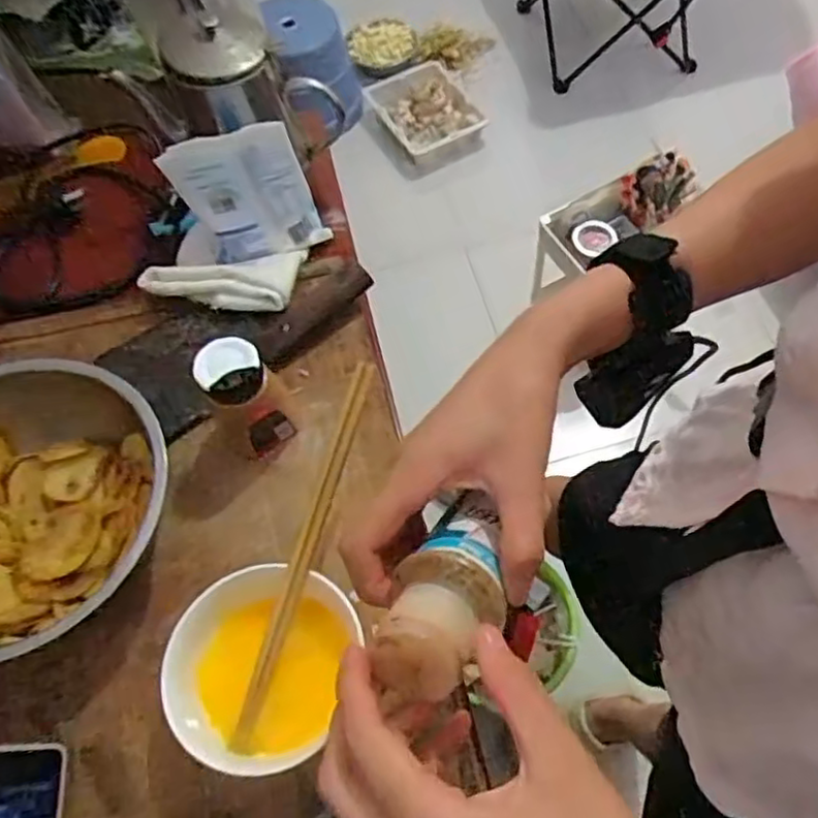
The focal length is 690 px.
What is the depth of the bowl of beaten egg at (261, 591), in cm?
46.1
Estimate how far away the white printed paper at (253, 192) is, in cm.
63.9
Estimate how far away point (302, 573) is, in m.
0.462
